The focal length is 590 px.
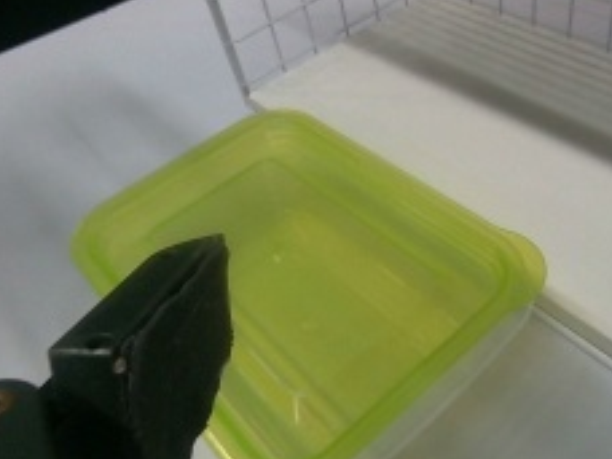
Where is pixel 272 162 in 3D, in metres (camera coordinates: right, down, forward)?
(-0.014, -0.030, 0.268)

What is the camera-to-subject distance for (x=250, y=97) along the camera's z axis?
0.346 meters

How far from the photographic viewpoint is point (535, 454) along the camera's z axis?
0.594ft

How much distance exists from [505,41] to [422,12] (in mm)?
66

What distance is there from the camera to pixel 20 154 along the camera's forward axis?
1.244 ft

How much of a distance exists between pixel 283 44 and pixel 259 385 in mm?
259

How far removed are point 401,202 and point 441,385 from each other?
79 mm

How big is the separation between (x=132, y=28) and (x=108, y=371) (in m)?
0.459

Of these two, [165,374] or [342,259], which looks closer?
[165,374]

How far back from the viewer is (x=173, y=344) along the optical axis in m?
0.077

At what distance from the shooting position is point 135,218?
9.48 inches

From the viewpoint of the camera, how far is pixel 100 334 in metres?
0.068

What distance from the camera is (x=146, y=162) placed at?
0.346m

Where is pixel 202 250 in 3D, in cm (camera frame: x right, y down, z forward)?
(-1.5, 0.3, 9.0)

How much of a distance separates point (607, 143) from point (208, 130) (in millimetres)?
220

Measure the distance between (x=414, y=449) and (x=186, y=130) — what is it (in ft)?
0.781

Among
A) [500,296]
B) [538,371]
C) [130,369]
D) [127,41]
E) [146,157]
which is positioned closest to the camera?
[130,369]

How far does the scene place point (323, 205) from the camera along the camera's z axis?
27.5 centimetres

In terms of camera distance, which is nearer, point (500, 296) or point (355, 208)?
point (500, 296)

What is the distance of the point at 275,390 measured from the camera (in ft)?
0.725

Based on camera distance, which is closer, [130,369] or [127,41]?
[130,369]

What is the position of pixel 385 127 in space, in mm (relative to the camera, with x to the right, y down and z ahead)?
(41, -52, 298)

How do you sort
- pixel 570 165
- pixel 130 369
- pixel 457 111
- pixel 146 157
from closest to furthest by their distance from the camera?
pixel 130 369 → pixel 570 165 → pixel 457 111 → pixel 146 157
